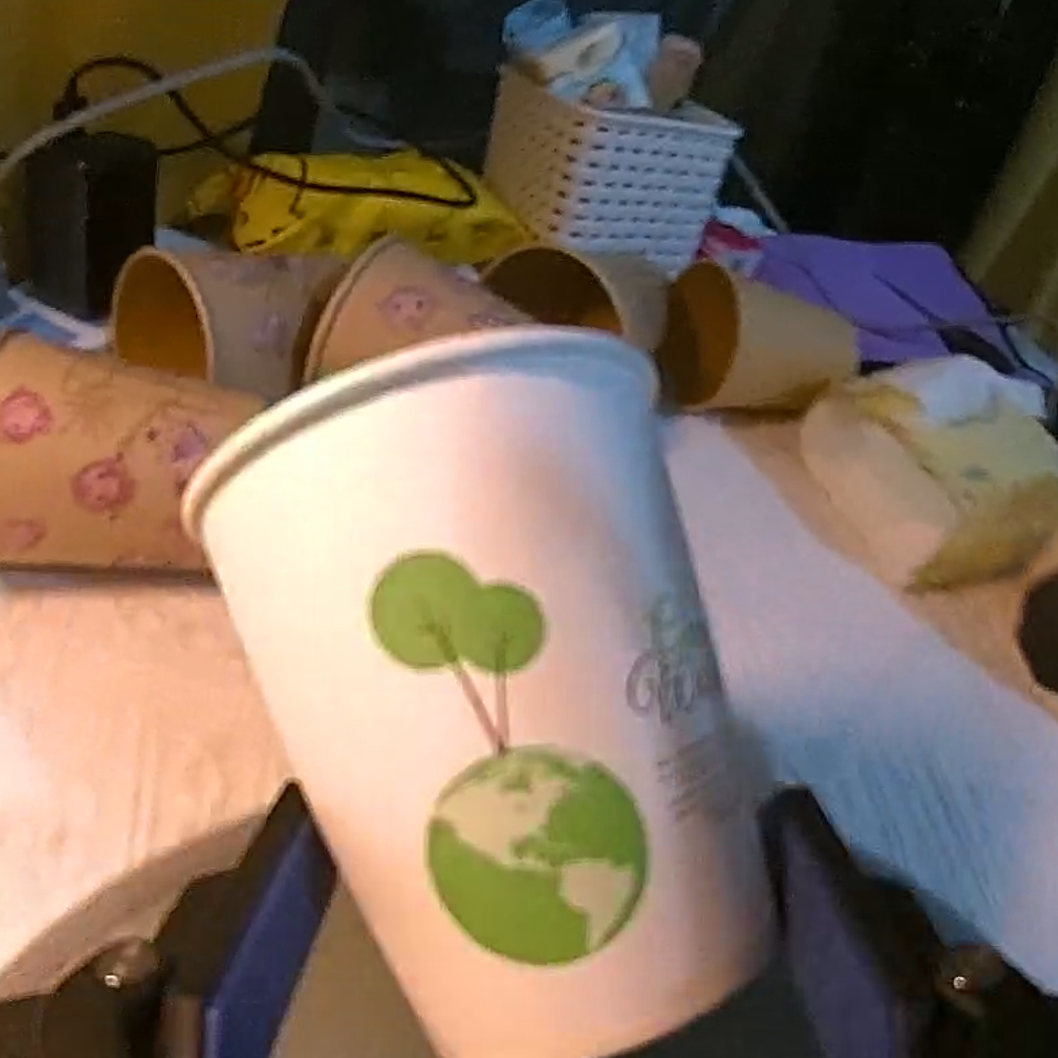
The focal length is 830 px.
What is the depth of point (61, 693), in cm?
19.4
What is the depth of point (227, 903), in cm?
8.3
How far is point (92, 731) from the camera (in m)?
0.189
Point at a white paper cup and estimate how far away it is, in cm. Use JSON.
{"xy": [446, 547], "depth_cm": 9.0}
